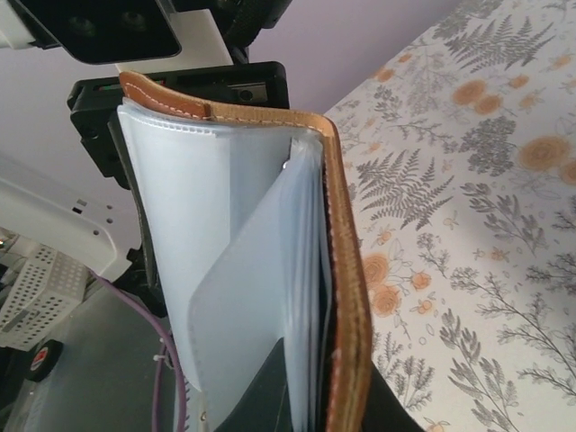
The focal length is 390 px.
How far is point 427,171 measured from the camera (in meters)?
0.421

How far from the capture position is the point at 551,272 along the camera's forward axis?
276 mm

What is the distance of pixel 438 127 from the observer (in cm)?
45.0

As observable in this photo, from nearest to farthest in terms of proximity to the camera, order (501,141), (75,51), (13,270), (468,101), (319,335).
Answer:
1. (319,335)
2. (75,51)
3. (501,141)
4. (468,101)
5. (13,270)

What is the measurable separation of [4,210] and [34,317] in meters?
0.597

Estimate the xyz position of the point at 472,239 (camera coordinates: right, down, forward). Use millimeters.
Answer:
(167, 21, 335)

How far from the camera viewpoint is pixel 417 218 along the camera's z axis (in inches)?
15.42

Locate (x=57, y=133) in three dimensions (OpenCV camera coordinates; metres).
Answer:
(-0.368, -0.132, 0.644)

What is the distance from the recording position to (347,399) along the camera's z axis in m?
0.063

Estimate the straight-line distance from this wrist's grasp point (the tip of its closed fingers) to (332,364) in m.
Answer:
0.031

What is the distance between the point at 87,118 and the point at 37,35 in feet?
0.350

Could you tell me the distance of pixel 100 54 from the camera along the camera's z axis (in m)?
0.153

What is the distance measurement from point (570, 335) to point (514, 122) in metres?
0.226

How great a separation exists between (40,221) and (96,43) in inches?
10.73

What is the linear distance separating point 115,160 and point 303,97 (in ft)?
1.694

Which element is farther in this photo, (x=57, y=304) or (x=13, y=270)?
(x=13, y=270)

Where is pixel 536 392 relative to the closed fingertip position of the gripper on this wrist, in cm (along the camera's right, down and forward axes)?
(15.5, 8.2, 14.6)

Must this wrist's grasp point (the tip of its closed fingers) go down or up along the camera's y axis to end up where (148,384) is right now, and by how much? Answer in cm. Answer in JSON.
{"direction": "down", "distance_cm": 18.9}

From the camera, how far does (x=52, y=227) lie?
368 millimetres

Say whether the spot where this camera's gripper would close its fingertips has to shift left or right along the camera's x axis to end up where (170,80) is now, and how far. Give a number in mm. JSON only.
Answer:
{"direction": "left", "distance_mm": 62}

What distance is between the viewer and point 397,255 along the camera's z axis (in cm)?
38.2

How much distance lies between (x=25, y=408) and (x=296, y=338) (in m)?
0.865

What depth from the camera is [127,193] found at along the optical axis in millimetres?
719

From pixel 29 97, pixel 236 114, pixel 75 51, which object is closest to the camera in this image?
pixel 236 114

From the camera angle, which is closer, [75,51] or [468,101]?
[75,51]

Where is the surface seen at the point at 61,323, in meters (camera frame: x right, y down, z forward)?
(-0.479, 0.229, 0.850)

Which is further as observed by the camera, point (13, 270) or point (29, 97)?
point (13, 270)
